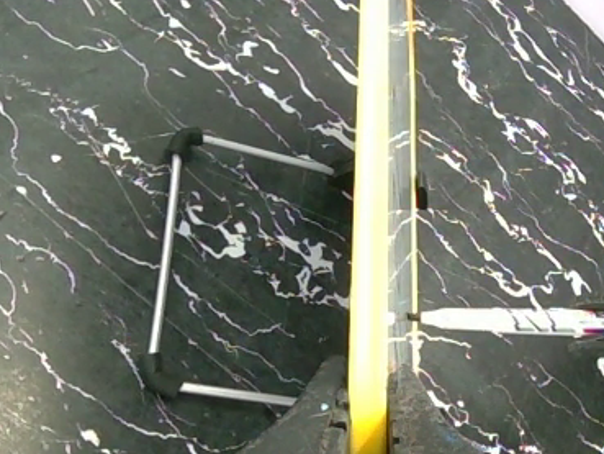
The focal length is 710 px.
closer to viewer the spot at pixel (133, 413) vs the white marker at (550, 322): white marker at (550, 322)
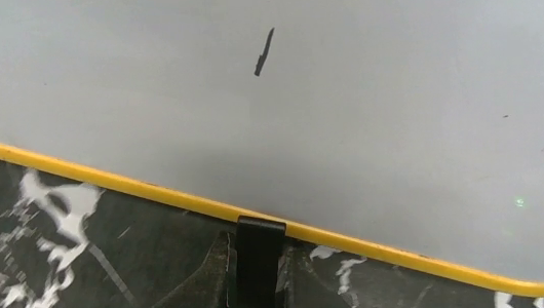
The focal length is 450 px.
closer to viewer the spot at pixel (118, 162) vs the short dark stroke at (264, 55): short dark stroke at (264, 55)
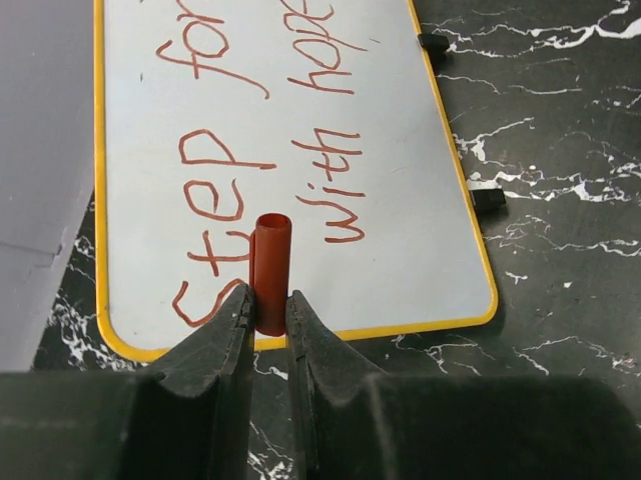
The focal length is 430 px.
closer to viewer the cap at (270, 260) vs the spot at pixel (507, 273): cap at (270, 260)
